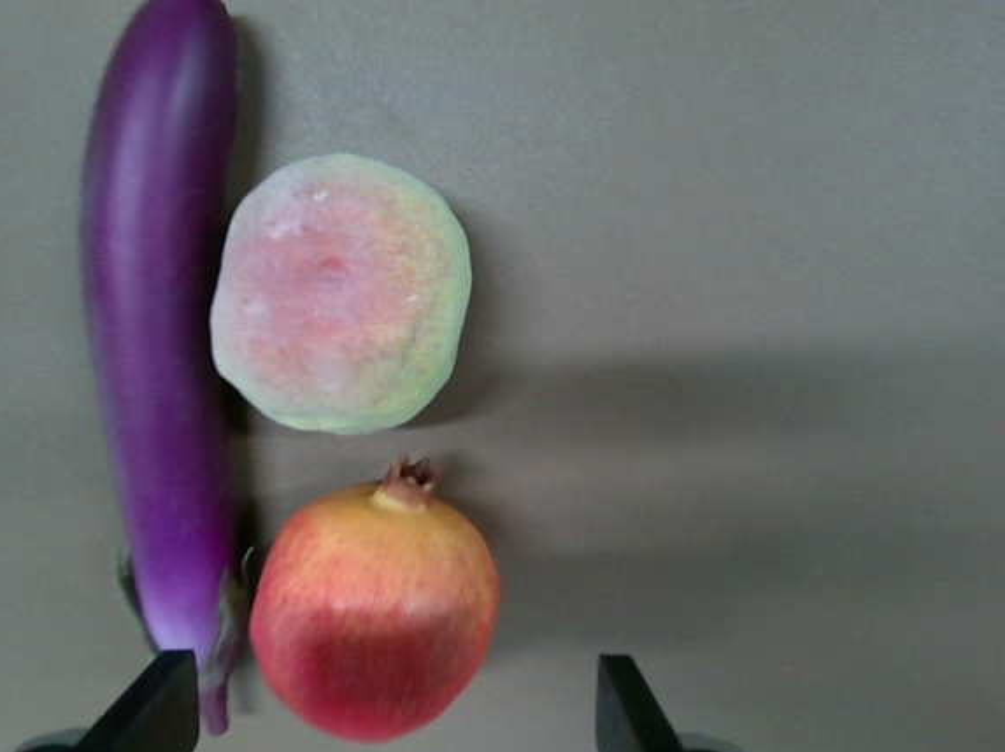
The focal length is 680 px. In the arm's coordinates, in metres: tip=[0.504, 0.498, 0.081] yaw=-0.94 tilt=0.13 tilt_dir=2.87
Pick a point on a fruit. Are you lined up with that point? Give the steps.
Fruit: pixel (344, 281)
Spot straight below the gripper: (417, 622)
Offset right in the picture ~ -0.016 m
Offset up in the picture ~ 0.092 m
Picture right, in the arm's axes = (cos(yaw), sin(yaw)) = (cos(-0.94), sin(-0.94)) = (0.590, -0.808)
Picture up, in the arm's axes = (-sin(yaw), cos(yaw)) = (0.808, 0.590)
Move = offset right * picture right + offset up * picture up = -0.016 * (0.590, -0.808) + 0.092 * (0.808, 0.590) = (0.065, 0.067) m
Goal = tip + move = (0.504, 0.498) + (0.065, 0.067) = (0.569, 0.565) m
Distance to move = sqrt(0.065**2 + 0.067**2) = 0.093 m
Lined up (within 0.02 m)? 0.093 >= 0.02, so no
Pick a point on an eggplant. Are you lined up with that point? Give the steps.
Eggplant: pixel (165, 114)
Spot straight below the gripper: (417, 622)
Offset right in the picture ~ -0.070 m
Offset up in the picture ~ 0.139 m
Picture right, in the arm's axes = (cos(yaw), sin(yaw)) = (cos(-0.94), sin(-0.94)) = (0.590, -0.808)
Picture up, in the arm's axes = (-sin(yaw), cos(yaw)) = (0.808, 0.590)
Move = offset right * picture right + offset up * picture up = -0.070 * (0.590, -0.808) + 0.139 * (0.808, 0.590) = (0.071, 0.139) m
Goal = tip + move = (0.504, 0.498) + (0.071, 0.139) = (0.575, 0.637) m
Distance to move = sqrt(0.071**2 + 0.139**2) = 0.156 m
Lined up (within 0.02 m)? 0.156 >= 0.02, so no
